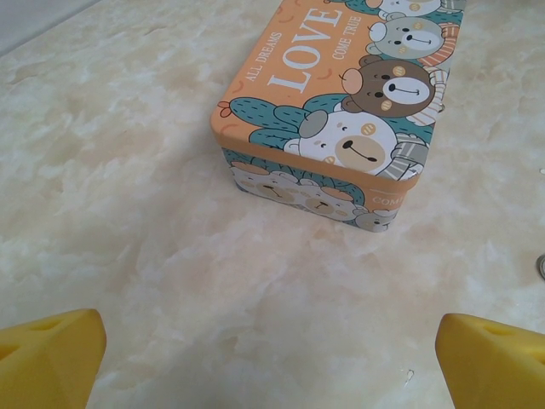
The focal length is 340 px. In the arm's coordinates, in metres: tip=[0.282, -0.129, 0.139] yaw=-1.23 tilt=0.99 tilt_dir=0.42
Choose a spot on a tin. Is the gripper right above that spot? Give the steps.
Tin: pixel (341, 111)
Where the gripper would land: (293, 368)
Gap right in the image ≈ 0.037 m
Gap up in the image ≈ 0.131 m
Image right, in the arm's axes = (cos(yaw), sin(yaw)) = (cos(-1.23), sin(-1.23)) = (0.334, -0.942)
Image up, in the arm's axes = (-sin(yaw), cos(yaw)) = (0.942, 0.334)
Move = gap right × image right + gap up × image up = 0.037 × (0.334, -0.942) + 0.131 × (0.942, 0.334) = (0.136, 0.009) m
Target = tip + move = (0.282, -0.129) + (0.136, 0.009) = (0.418, -0.120) m
Distance to move = √(0.136² + 0.009²) = 0.136 m
Lined up (within 0.02 m)? 0.136 ≥ 0.02, so no
